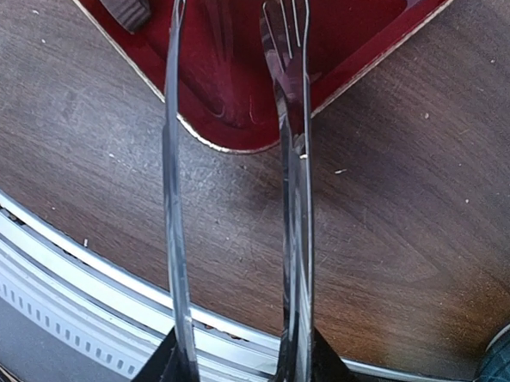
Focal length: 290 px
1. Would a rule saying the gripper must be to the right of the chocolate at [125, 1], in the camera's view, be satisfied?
yes
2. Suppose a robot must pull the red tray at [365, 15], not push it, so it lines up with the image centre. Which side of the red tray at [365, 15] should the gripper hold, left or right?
left
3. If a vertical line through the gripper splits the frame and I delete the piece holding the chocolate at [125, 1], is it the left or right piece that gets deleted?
left
